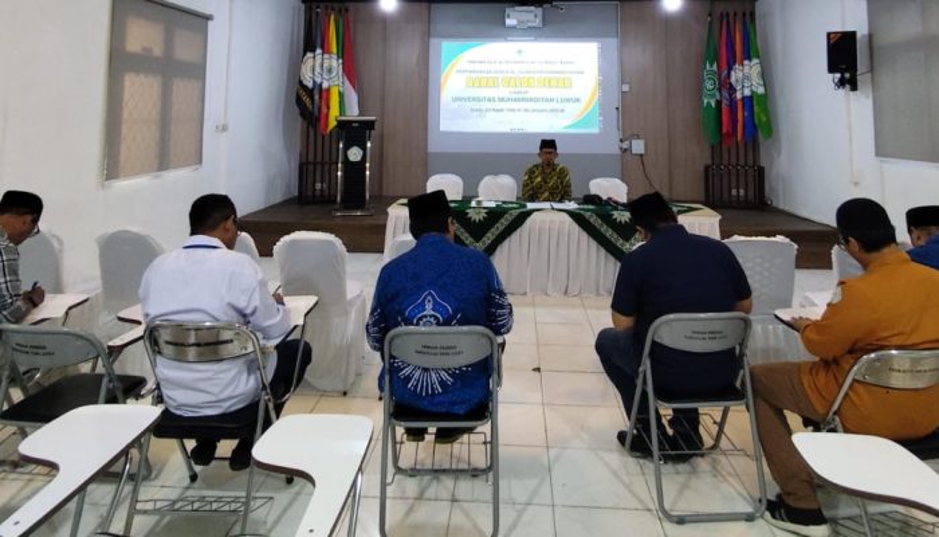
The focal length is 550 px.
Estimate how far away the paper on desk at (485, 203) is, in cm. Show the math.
Edges: (470, 202), (498, 203)
Actual span ≈ 23.7 cm
Apparent span = √((498 − 470)² + (203 − 202)²) = 28 px
Distance from the camera = focal length × actual span / apparent span = 550 × 23.7 / 28 = 465.5 cm
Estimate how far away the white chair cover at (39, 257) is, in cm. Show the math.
Edges: (47, 230), (48, 293)
Actual span ≈ 31.1 cm
Apparent span = √((48 − 47)² + (293 − 230)²) = 63 px
Distance from the camera = focal length × actual span / apparent span = 550 × 31.1 / 63 = 271.5 cm
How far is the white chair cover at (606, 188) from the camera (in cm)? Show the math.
Edges: (589, 182), (628, 192)
Actual span ≈ 40.6 cm
Apparent span = √((628 − 589)² + (192 − 182)²) = 40 px
Distance from the camera = focal length × actual span / apparent span = 550 × 40.6 / 40 = 558.2 cm
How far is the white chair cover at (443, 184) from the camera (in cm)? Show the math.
Edges: (425, 186), (464, 186)
Actual span ≈ 38.8 cm
Apparent span = 464 − 425 = 39 px
Distance from the camera = focal length × actual span / apparent span = 550 × 38.8 / 39 = 547.2 cm
